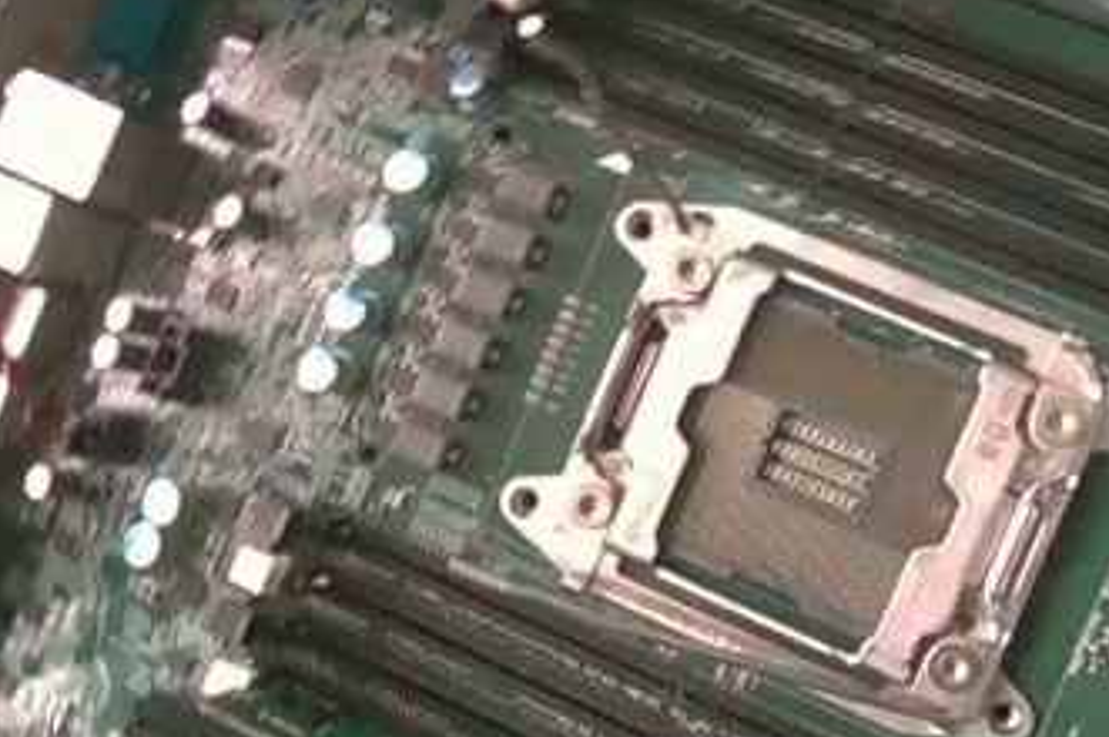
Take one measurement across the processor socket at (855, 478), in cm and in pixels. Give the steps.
True size: about 8.3 cm
Opposite edges: (605, 382), (1045, 552)
Size in pixels = sqrt((1045 - 605)^2 + (552 - 382)^2) = 472 px
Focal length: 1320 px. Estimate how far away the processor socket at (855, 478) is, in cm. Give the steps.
Distance = focal length * true size / size in pixels = 1320 * 8.3 / 472 = 23.2 cm
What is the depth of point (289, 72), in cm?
26.1
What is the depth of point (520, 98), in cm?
25.3
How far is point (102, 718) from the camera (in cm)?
26.1
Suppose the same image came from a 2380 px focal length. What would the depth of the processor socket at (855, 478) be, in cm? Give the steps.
Distance = focal length * true size / size in pixels = 2380 * 8.3 / 472 = 41.9 cm
